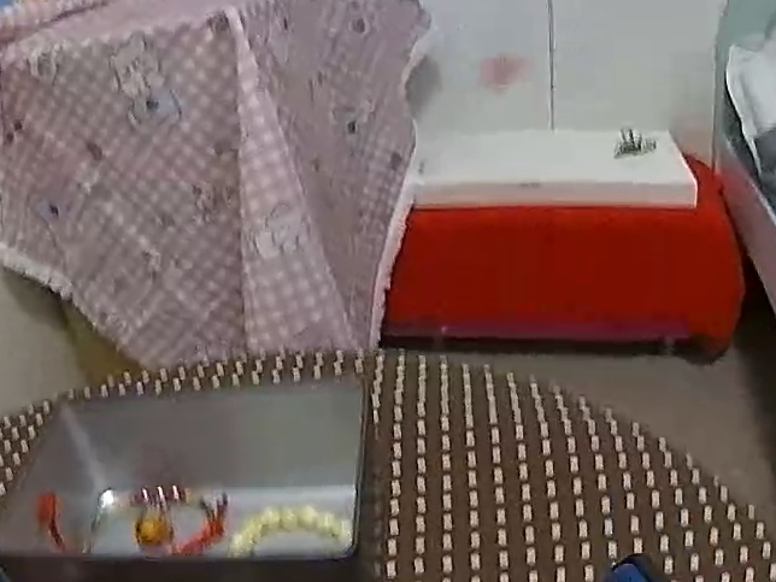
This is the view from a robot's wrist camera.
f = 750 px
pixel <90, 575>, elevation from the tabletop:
5.4 cm.
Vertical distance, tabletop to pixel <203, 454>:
2.8 cm.
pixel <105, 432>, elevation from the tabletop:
4.6 cm.
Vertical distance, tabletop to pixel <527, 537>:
0.0 cm.
